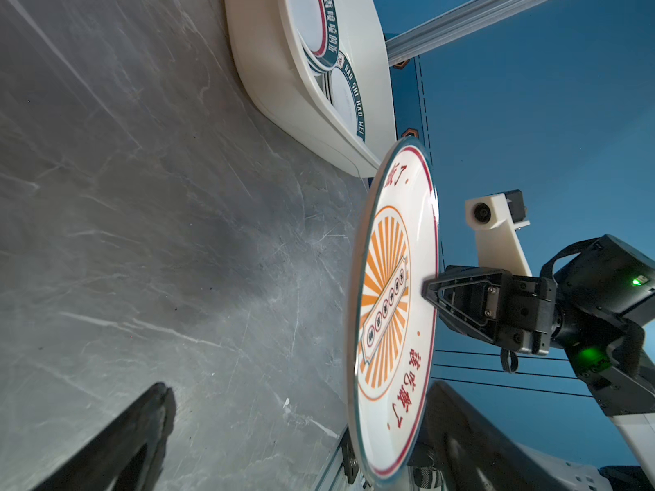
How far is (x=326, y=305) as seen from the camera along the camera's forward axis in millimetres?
443

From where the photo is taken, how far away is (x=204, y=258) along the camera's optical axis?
0.233 meters

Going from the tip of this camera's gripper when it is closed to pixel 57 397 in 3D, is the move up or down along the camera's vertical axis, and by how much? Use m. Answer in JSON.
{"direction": "down", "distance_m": 0.028}

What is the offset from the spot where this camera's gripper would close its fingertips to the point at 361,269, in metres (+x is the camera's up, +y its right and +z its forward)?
(0.040, 0.025, 0.027)

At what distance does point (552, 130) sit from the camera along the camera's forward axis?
65.6cm

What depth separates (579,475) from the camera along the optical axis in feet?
1.422

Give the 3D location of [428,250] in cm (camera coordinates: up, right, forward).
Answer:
(-0.4, 9.1, 26.5)

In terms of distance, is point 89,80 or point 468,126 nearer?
point 89,80

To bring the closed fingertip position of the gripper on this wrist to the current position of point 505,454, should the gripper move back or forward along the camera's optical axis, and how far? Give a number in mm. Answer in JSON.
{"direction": "back", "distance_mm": 25}

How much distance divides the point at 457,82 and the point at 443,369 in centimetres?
69.4

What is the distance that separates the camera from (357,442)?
123mm

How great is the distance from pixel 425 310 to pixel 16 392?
0.289 meters

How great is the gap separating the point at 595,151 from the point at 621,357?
511 mm

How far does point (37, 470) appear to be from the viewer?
0.417ft

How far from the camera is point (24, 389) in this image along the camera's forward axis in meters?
0.125

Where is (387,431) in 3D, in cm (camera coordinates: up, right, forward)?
(-11.2, 3.7, 18.5)

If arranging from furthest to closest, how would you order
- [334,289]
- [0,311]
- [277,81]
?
[334,289], [277,81], [0,311]

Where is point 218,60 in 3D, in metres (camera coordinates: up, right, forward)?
(0.178, -0.112, 0.269)

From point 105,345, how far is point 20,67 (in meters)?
0.154

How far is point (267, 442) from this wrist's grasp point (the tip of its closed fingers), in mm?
248

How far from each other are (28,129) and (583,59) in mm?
904

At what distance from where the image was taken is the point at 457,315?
0.279 meters

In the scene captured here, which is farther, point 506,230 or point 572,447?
point 572,447

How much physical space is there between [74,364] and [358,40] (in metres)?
0.674

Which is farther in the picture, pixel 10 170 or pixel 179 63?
pixel 179 63

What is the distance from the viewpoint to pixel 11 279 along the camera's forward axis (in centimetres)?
12.3

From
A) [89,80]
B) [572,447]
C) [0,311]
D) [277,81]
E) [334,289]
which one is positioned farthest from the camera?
[572,447]
